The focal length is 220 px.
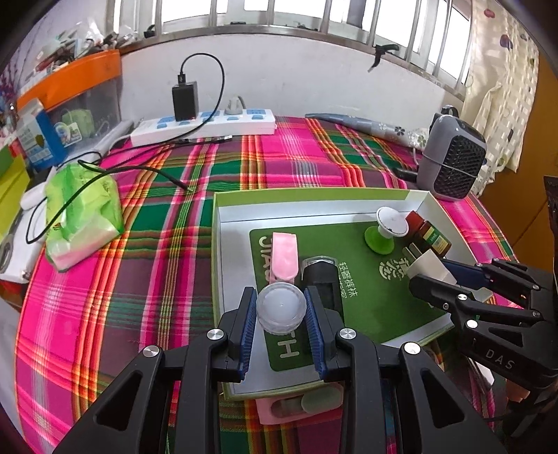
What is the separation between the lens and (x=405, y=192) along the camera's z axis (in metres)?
0.205

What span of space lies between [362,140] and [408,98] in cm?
37.5

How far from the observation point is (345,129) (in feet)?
1.325

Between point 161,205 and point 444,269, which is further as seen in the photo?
point 161,205

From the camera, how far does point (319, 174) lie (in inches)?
10.14

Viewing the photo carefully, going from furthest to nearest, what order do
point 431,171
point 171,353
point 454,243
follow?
point 431,171
point 454,243
point 171,353

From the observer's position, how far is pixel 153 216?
19.3cm

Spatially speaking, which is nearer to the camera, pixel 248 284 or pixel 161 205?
pixel 248 284

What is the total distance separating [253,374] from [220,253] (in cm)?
9.6

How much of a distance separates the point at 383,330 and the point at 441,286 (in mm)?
56

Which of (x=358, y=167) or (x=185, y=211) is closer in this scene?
(x=185, y=211)

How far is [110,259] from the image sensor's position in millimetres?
155

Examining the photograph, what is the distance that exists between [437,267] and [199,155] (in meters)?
0.310

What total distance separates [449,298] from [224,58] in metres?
0.605

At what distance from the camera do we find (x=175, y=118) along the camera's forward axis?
0.312 meters

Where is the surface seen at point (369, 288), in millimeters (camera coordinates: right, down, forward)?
(75, 42, 163)

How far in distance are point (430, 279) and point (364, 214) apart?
10.9 cm

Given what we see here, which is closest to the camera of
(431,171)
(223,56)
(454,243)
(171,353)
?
(171,353)

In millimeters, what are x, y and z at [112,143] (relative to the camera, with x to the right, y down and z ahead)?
(-325, -184, 299)

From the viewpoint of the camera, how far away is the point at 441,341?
0.132 metres

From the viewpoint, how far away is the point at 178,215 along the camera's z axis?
0.643 feet

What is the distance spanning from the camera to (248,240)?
182 mm

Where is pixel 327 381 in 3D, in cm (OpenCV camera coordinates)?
(1.8, 5.4, 6.6)
